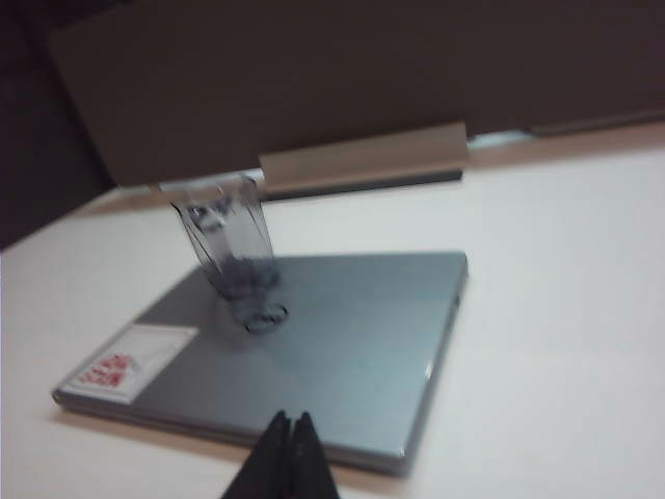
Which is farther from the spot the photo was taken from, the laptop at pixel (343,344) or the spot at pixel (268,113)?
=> The spot at pixel (268,113).
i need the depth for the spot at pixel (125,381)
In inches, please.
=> 15.9in.
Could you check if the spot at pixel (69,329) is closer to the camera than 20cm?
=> No.
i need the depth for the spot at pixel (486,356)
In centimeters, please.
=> 34.6cm.
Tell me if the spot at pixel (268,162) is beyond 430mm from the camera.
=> Yes.
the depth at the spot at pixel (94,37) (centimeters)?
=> 86.9cm.
